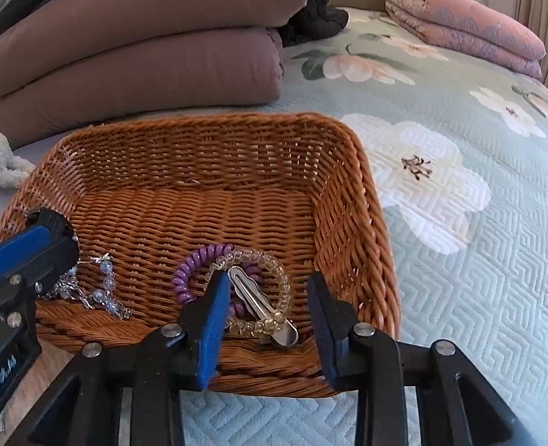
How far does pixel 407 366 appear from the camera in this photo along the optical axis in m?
0.07

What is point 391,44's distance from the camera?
0.58 metres

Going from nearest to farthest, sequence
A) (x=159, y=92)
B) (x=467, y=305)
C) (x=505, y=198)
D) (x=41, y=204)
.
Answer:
(x=467, y=305) → (x=41, y=204) → (x=505, y=198) → (x=159, y=92)

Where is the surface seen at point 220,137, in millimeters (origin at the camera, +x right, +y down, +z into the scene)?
(-43, -69, 211)

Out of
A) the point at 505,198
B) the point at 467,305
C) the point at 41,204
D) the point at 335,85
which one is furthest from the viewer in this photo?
the point at 335,85

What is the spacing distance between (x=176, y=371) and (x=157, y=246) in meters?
0.14

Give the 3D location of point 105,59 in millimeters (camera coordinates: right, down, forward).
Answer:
(-232, -221, 273)

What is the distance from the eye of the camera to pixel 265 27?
311mm

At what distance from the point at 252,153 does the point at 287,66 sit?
0.33 metres

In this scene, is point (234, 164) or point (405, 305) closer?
point (405, 305)

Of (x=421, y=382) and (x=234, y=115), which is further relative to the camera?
(x=234, y=115)

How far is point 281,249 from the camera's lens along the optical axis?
0.19m

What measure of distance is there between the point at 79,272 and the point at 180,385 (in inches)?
6.51

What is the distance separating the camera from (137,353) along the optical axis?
7.2 centimetres

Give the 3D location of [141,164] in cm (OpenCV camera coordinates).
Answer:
(-12.1, -5.2, 22.7)

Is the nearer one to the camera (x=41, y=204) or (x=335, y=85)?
(x=41, y=204)

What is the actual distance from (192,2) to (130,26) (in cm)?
8.7

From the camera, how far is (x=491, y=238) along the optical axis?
0.19m

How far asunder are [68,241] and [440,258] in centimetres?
28.0

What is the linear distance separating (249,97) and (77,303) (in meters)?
0.30

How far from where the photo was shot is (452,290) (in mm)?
170

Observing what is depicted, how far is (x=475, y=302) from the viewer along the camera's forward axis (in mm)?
161

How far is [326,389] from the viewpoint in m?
0.09
